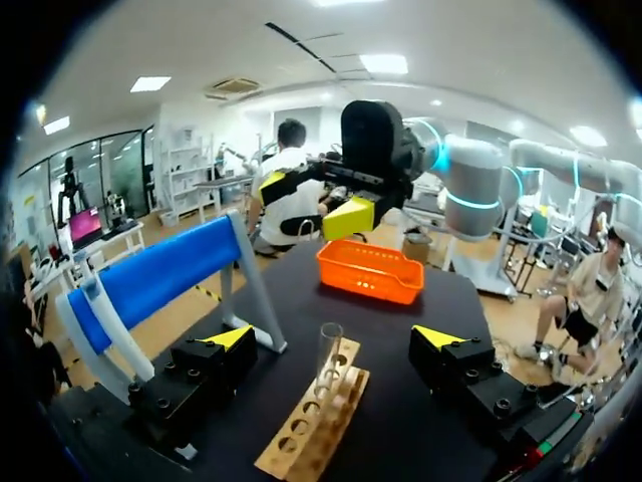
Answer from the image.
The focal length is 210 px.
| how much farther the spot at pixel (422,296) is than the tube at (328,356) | 375 mm |
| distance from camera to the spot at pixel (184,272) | 217 mm |
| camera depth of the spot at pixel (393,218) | 3596 mm |
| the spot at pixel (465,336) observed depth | 414 mm |
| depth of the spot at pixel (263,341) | 387 mm |
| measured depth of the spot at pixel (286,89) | 3292 mm |
